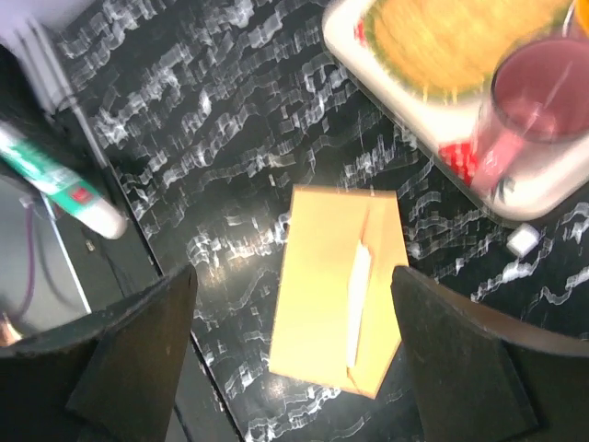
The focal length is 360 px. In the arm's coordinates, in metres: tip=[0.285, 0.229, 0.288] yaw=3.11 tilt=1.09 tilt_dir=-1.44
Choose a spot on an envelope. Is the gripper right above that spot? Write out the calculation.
Envelope: at (328, 216)
Going straight down, the gripper lands at: (365, 286)
Gap right in the picture ≈ -0.042 m
Gap up in the picture ≈ 0.083 m
Picture right, in the arm's axes = (cos(yaw), sin(yaw)) = (cos(3.11), sin(3.11)) = (-1.000, 0.032)
Picture up, in the arm's axes = (-sin(yaw), cos(yaw)) = (-0.032, -1.000)
Move = gap right × picture right + gap up × picture up = -0.042 × (-1.000, 0.032) + 0.083 × (-0.032, -1.000) = (0.039, -0.084) m
Target = tip + move = (0.285, 0.229) + (0.039, -0.084) = (0.324, 0.145) m
Distance to move = √(0.039² + (-0.084)²) = 0.093 m
Lined up (within 0.02 m)? 0.093 ≥ 0.02, so no
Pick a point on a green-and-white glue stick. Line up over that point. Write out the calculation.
Green-and-white glue stick: at (60, 183)
Going straight down, the gripper lands at: (365, 286)
Gap right in the picture ≈ -0.137 m
Gap up in the picture ≈ 0.052 m
Picture right, in the arm's axes = (cos(yaw), sin(yaw)) = (cos(3.11), sin(3.11)) = (-1.000, 0.032)
Picture up, in the arm's axes = (-sin(yaw), cos(yaw)) = (-0.032, -1.000)
Move = gap right × picture right + gap up × picture up = -0.137 × (-1.000, 0.032) + 0.052 × (-0.032, -1.000) = (0.135, -0.056) m
Target = tip + move = (0.285, 0.229) + (0.135, -0.056) = (0.420, 0.173) m
Distance to move = √(0.135² + (-0.056)²) = 0.146 m
Already lined up (within 0.02 m)? 0.146 ≥ 0.02, so no
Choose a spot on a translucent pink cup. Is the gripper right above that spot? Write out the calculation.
Translucent pink cup: at (535, 110)
Going straight down, the gripper lands at: (365, 286)
Gap right in the picture ≈ 0.163 m
Gap up in the picture ≈ 0.149 m
Picture right, in the arm's axes = (cos(yaw), sin(yaw)) = (cos(3.11), sin(3.11)) = (-1.000, 0.032)
Picture up, in the arm's axes = (-sin(yaw), cos(yaw)) = (-0.032, -1.000)
Move = gap right × picture right + gap up × picture up = 0.163 × (-1.000, 0.032) + 0.149 × (-0.032, -1.000) = (-0.168, -0.144) m
Target = tip + move = (0.285, 0.229) + (-0.168, -0.144) = (0.117, 0.085) m
Distance to move = √((-0.168)² + (-0.144)²) = 0.221 m
Lined up (within 0.02 m)? 0.221 ≥ 0.02, so no
